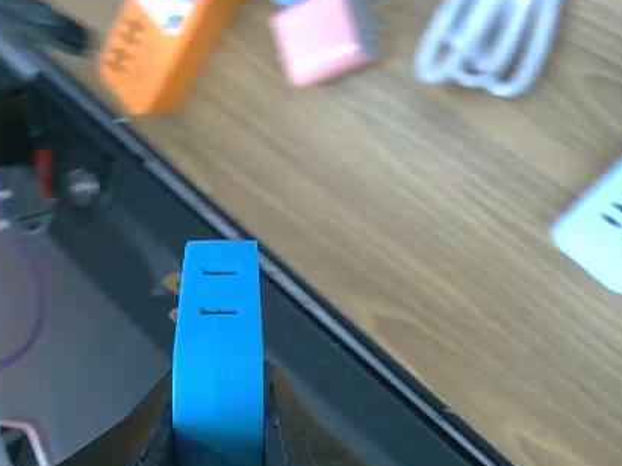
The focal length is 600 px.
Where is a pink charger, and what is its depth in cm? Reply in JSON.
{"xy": [327, 37], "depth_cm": 30.3}
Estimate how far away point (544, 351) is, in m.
0.319
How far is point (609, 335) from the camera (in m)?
0.297
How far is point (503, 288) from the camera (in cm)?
32.1
